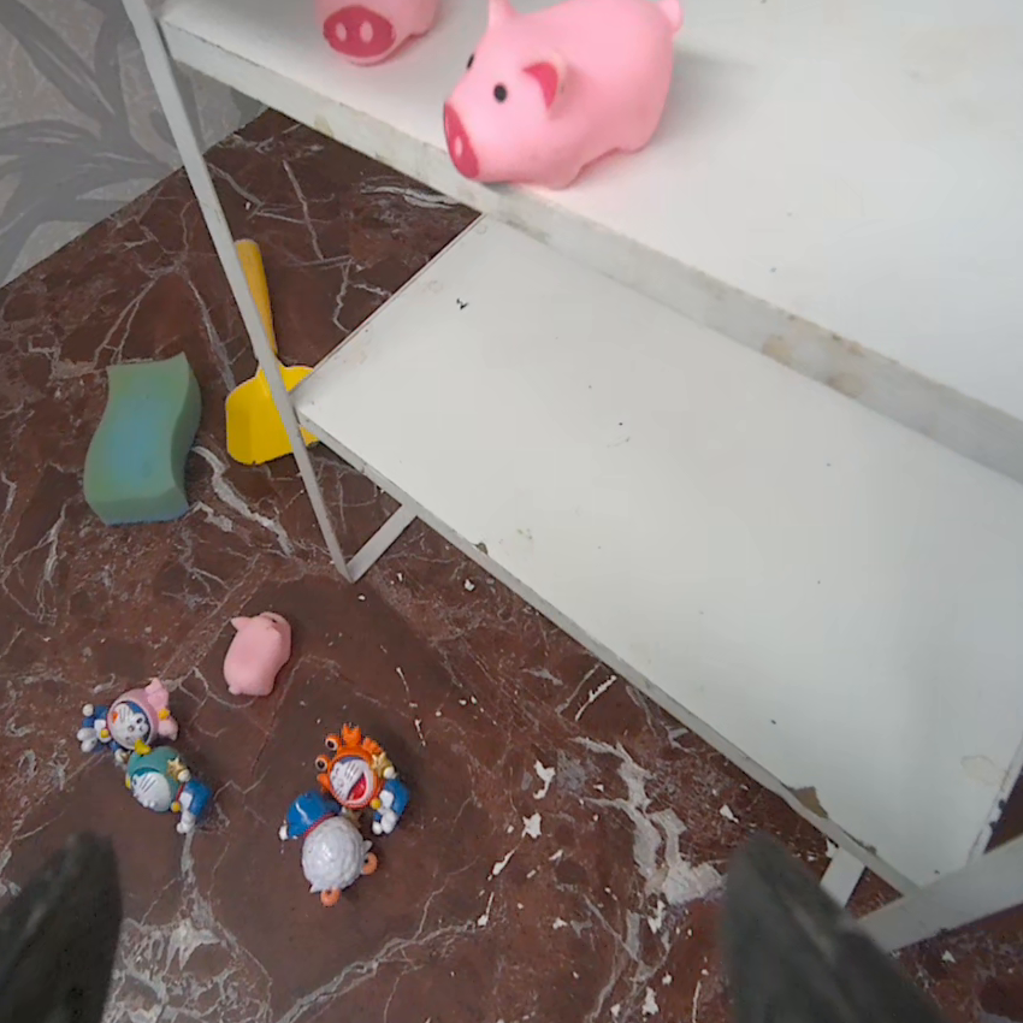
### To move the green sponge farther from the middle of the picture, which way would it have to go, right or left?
left

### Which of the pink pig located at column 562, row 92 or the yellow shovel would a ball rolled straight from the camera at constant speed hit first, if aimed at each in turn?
the pink pig

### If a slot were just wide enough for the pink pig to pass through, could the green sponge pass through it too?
no

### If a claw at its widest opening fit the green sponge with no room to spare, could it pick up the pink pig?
yes

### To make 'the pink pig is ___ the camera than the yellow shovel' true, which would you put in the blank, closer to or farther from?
closer to

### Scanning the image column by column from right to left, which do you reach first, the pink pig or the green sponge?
the pink pig

